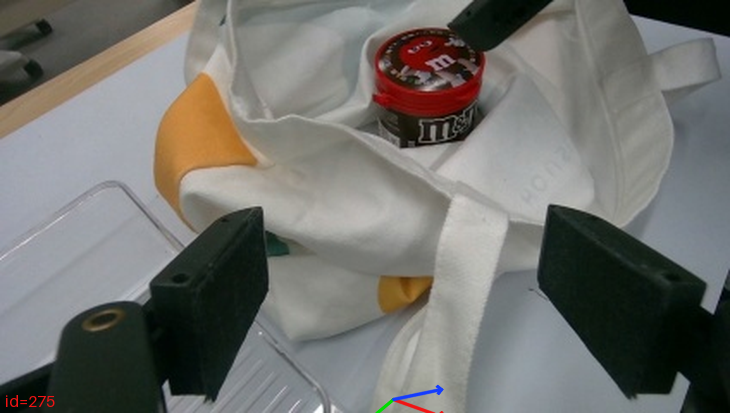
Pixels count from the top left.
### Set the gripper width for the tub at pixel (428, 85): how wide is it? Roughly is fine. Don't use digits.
Six centimetres.

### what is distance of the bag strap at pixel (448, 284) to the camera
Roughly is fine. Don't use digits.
Fourteen centimetres.

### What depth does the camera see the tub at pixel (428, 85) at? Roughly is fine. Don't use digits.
Twenty centimetres.

